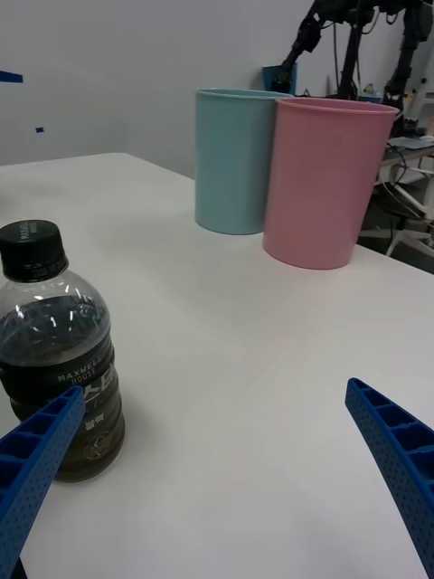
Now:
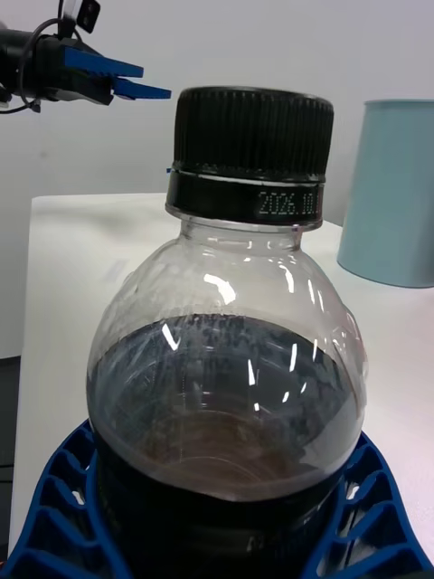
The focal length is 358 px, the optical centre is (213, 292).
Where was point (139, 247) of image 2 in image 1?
hidden
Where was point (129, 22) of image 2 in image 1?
out of view
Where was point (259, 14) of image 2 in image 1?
out of view
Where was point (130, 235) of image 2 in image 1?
[12, 216]
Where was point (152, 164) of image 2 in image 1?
[19, 124]
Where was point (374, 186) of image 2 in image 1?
[208, 160]
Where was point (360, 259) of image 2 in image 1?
[208, 217]
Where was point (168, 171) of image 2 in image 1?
[39, 131]
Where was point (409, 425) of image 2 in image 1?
[221, 331]
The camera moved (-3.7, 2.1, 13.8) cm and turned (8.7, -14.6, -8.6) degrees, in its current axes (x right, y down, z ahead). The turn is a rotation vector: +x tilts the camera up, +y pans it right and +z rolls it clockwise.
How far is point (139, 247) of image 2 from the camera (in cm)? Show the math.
Same point in image 1: hidden, so can't triangulate
Depth ≈ 55.1 cm
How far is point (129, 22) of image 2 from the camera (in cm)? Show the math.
Same point in image 1: out of view, so can't triangulate
Depth ≈ 122.2 cm
